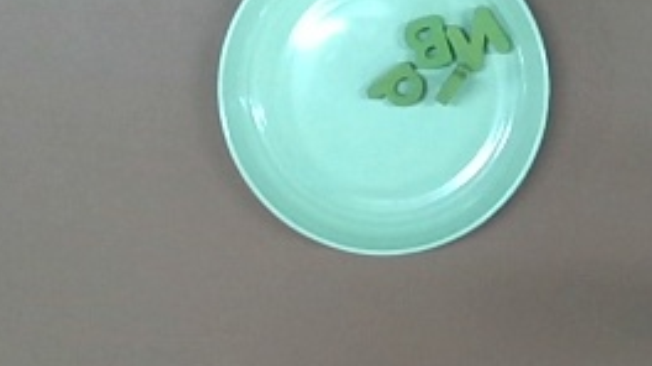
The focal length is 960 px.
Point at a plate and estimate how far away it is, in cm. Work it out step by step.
Location: (403, 169)
Opposite edges: (218, 89), (549, 89)
Size in pixels = 549 − 218 = 331 px
Real size ≈ 20.0 cm
Distance from the camera = focal length × real size / size in pixels = 960 × 20.0 / 331 = 58.0 cm
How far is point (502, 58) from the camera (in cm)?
58.5
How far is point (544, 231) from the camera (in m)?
0.609
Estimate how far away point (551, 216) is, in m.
0.608
